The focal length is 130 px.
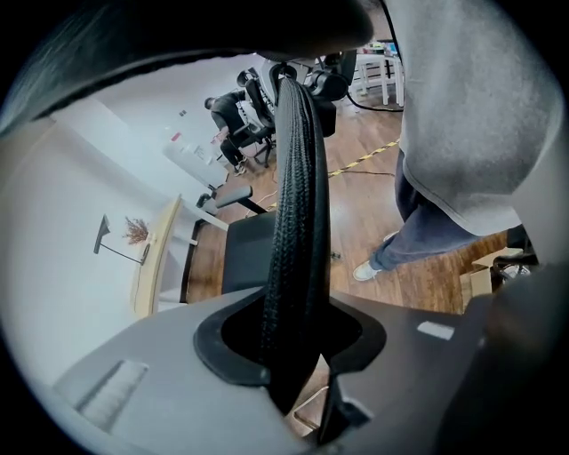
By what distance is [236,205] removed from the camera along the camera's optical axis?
5.529 feet

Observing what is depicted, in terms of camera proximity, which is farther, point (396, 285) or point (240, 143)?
point (240, 143)

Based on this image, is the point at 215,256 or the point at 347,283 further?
the point at 215,256

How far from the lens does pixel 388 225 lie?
805mm

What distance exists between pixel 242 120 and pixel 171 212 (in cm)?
128.7

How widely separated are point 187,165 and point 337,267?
2321mm

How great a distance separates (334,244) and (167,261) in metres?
1.925

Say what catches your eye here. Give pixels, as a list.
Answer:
- backrest (293, 250)

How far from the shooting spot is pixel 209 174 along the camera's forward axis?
192.7cm

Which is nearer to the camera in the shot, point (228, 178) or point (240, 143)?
point (240, 143)

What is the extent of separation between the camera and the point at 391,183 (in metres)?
0.899

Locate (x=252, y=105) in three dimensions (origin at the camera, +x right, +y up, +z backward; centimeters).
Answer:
(-37.6, 130.7, -115.6)

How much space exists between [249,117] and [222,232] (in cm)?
140.9

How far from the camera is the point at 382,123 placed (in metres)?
1.184

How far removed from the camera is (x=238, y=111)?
1210 mm

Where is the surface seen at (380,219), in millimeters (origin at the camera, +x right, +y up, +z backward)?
(670, 40, -849)

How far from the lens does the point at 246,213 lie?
5.001ft

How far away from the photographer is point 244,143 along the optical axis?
4.863ft
